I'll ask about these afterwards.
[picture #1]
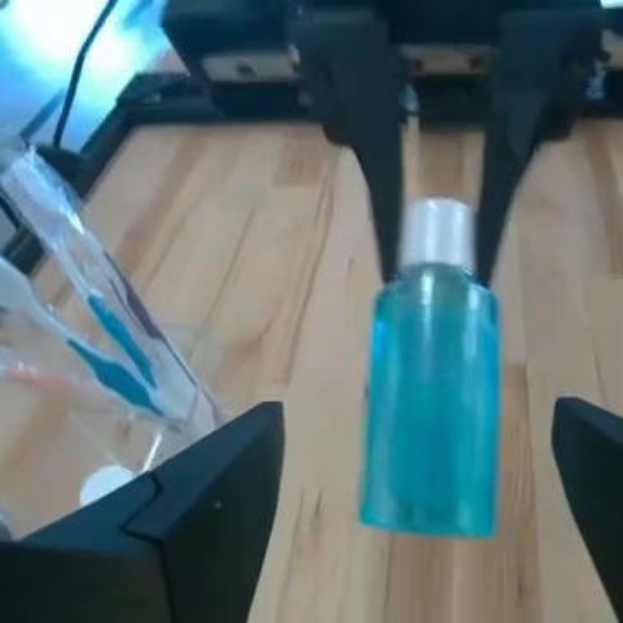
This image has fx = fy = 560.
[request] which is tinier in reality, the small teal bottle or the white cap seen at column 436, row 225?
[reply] The white cap
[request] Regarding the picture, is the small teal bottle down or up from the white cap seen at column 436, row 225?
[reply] Down
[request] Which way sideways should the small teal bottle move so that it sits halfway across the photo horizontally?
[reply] Left
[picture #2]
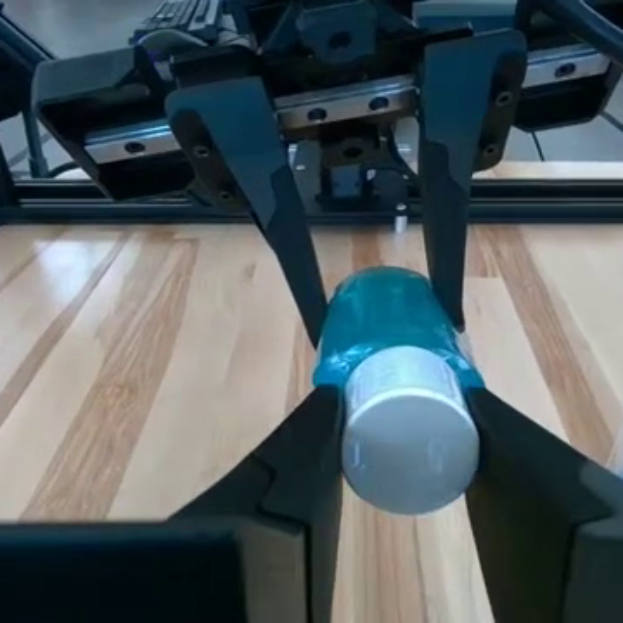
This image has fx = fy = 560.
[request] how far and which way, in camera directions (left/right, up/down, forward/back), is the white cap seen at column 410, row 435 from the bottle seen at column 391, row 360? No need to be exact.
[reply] Right 2 millimetres; down 10 millimetres; back 12 millimetres
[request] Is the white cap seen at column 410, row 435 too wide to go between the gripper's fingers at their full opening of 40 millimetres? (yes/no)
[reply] No
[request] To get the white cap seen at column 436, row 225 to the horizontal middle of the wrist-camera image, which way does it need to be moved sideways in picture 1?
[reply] Left
